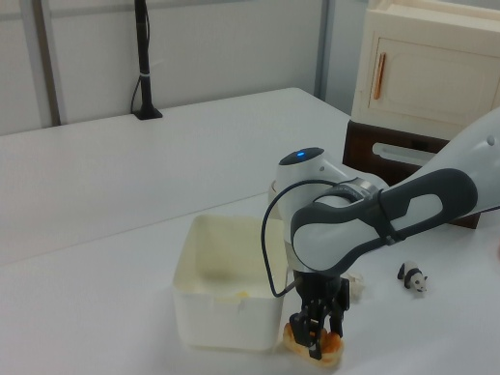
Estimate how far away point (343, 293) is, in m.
1.008
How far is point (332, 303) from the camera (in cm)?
97.0
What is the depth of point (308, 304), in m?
0.931
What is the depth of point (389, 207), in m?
0.679
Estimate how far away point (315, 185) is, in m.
0.826
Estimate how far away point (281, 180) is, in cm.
83.6
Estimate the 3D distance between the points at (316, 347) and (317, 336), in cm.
2.5
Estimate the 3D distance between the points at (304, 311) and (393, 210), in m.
0.314
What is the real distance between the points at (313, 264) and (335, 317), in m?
0.288
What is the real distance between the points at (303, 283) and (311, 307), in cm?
4.4
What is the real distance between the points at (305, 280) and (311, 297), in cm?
3.0
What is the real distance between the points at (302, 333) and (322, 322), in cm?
4.4
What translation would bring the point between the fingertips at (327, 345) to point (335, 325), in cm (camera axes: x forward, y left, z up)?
1.2, -1.4, 3.3
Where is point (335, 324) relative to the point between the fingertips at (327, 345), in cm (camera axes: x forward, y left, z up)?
1.1, -1.4, 3.5
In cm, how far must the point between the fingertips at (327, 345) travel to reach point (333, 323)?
4.0
